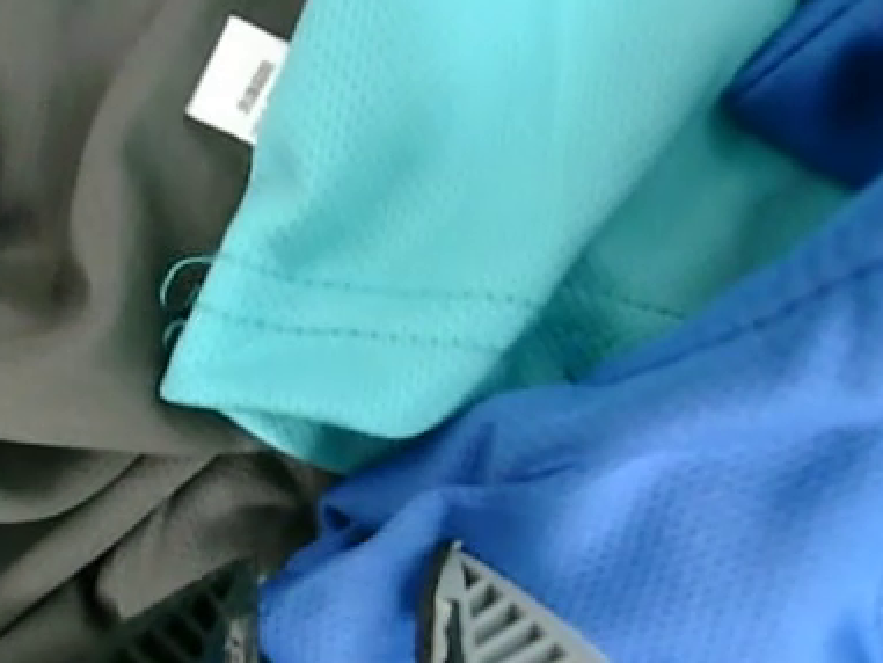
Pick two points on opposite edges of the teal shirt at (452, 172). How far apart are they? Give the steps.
Real size ~ 7.2 cm
Endpoints: (253, 172), (805, 172)
Size in pixels = 805 - 253 = 552 px
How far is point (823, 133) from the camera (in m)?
0.130
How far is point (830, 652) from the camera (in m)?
0.120
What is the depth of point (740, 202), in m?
0.137
